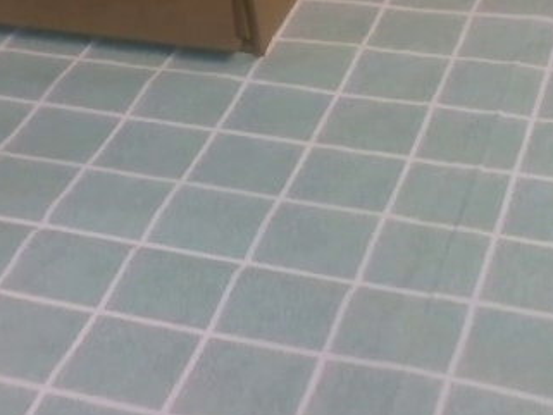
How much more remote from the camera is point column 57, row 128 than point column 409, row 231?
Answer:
8.6 centimetres
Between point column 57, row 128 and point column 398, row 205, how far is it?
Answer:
17.7 centimetres
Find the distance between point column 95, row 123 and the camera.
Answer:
51.3 centimetres
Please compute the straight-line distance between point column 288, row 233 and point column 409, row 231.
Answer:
5.1 centimetres
